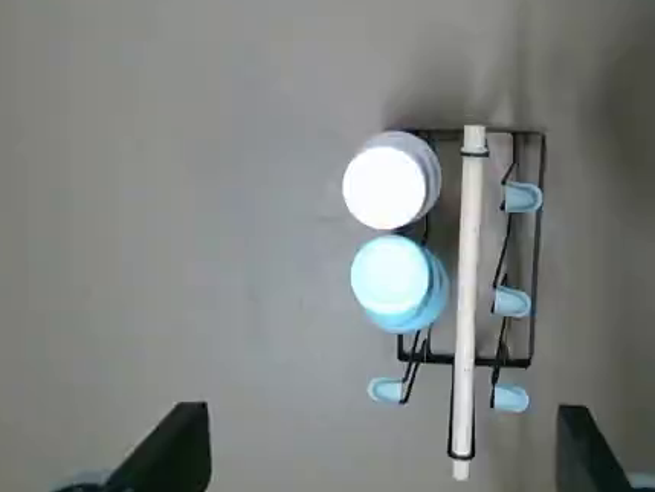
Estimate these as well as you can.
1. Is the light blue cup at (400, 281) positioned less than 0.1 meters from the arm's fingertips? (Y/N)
N
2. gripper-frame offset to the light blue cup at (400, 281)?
0.008 meters left, 0.026 meters down and 0.262 meters forward
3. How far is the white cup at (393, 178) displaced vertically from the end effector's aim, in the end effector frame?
0.048 meters up
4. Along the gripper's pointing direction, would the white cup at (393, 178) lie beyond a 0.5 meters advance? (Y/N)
N
